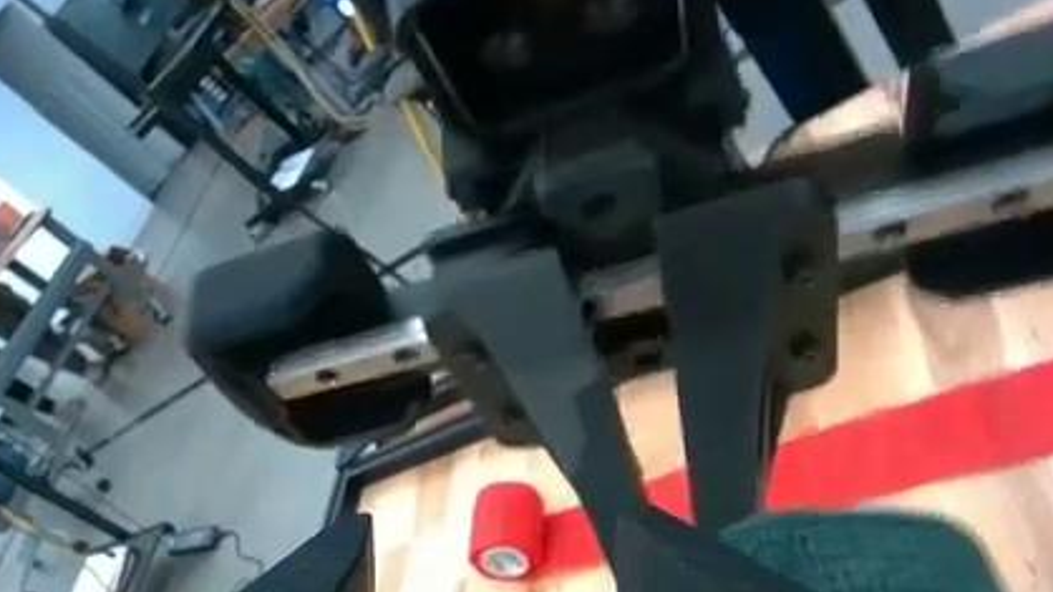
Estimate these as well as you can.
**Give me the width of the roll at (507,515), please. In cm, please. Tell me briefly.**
To grasp the roll at (507,515), the gripper must open about 4.5 centimetres.

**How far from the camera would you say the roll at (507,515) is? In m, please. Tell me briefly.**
From where the picture was taken, the roll at (507,515) is about 0.525 metres away.

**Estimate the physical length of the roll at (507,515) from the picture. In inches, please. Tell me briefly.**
The estimated length of the roll at (507,515) is 2.5 inches.

